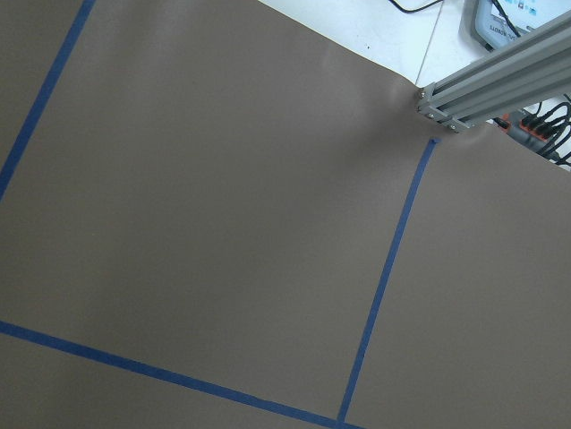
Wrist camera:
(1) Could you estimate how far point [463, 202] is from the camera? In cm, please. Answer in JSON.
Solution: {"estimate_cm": 51.7}
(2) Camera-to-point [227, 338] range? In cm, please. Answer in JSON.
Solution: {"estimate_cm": 42.8}
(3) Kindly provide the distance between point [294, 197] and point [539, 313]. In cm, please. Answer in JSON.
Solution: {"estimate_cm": 36.6}
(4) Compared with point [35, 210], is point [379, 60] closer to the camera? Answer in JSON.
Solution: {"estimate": false}
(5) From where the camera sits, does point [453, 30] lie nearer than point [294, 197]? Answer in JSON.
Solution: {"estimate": false}
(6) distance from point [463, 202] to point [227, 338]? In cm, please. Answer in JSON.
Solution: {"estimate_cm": 32.6}
